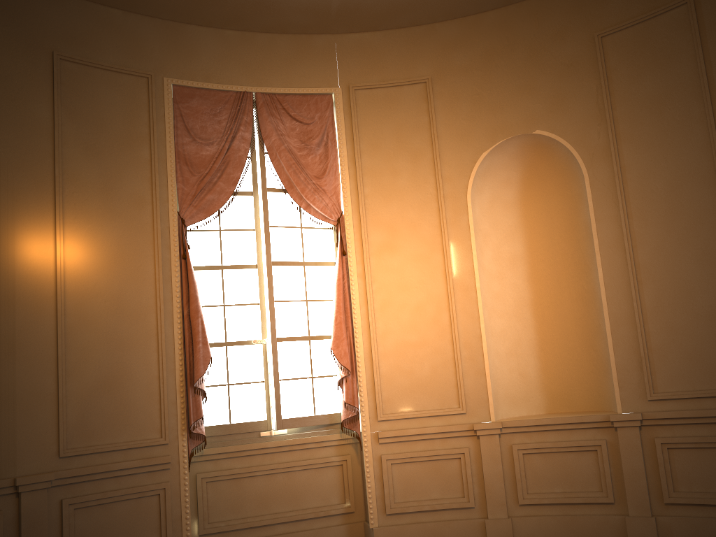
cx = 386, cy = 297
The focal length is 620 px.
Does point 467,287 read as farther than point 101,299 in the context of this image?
Yes

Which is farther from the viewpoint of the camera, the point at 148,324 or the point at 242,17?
the point at 242,17

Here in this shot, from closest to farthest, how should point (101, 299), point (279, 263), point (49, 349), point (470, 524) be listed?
point (49, 349), point (101, 299), point (470, 524), point (279, 263)

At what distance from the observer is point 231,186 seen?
4931 mm

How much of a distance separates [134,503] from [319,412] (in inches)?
58.6

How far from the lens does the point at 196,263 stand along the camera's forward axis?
4965 mm

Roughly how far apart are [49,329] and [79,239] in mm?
658

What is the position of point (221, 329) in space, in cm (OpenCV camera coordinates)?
(-132, 26, 494)

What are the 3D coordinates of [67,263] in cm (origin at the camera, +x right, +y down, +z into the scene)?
(-218, -23, 423)

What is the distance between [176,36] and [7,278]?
232 centimetres

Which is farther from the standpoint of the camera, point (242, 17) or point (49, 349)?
point (242, 17)

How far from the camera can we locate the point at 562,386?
5130mm

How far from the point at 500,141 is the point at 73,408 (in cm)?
374

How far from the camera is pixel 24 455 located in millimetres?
3868

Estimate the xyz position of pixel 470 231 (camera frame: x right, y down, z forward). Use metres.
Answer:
(0.68, -0.53, 5.03)

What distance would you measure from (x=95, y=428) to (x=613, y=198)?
4.04m

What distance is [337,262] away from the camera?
197 inches

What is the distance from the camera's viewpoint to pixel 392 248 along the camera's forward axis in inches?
200

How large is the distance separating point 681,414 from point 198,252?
3.79m

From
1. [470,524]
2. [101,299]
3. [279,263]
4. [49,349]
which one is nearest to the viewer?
[49,349]

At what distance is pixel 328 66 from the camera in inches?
208

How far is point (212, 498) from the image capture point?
15.5ft

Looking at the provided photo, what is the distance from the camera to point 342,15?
508 centimetres
